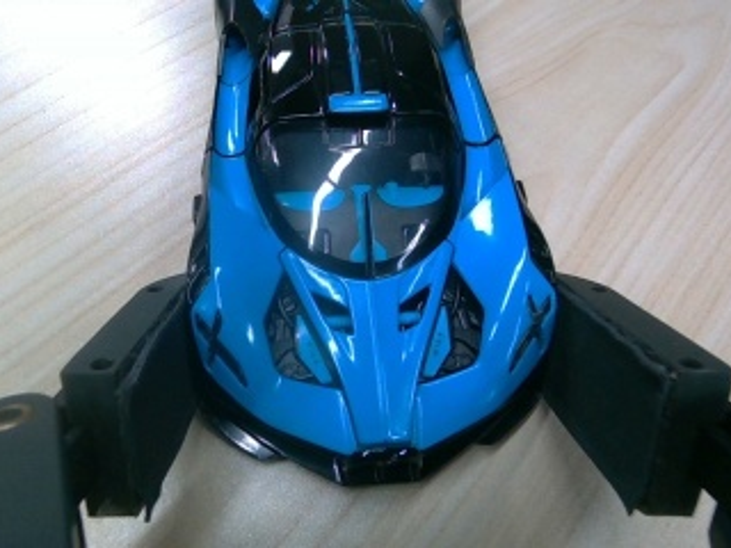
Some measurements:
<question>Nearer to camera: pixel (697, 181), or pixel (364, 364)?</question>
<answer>pixel (364, 364)</answer>
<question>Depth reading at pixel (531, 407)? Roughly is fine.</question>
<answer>0.09 m</answer>
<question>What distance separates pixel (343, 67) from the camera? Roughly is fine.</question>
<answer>0.09 m</answer>
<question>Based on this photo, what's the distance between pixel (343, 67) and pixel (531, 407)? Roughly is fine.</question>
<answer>0.07 m</answer>
